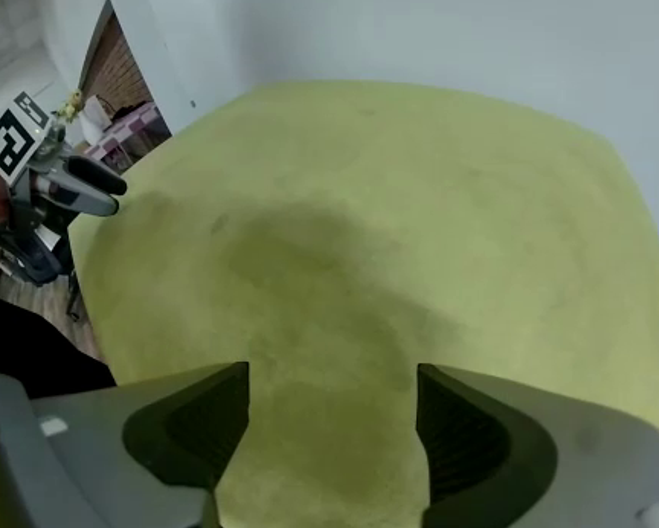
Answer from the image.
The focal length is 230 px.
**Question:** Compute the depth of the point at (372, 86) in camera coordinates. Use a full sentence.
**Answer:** The z-distance from the camera to the point at (372, 86) is 39.3 centimetres.

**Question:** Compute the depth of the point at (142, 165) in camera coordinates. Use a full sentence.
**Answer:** The z-distance from the camera to the point at (142, 165) is 36.7 centimetres.

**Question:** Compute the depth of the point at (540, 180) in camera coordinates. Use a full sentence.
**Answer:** The z-distance from the camera to the point at (540, 180) is 18.3 centimetres.

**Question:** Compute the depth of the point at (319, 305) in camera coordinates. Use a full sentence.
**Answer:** The z-distance from the camera to the point at (319, 305) is 15.7 centimetres.

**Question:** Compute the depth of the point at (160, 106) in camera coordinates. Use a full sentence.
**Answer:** The z-distance from the camera to the point at (160, 106) is 76.5 centimetres.

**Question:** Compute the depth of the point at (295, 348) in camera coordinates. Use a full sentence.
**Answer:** The z-distance from the camera to the point at (295, 348) is 14.3 centimetres.

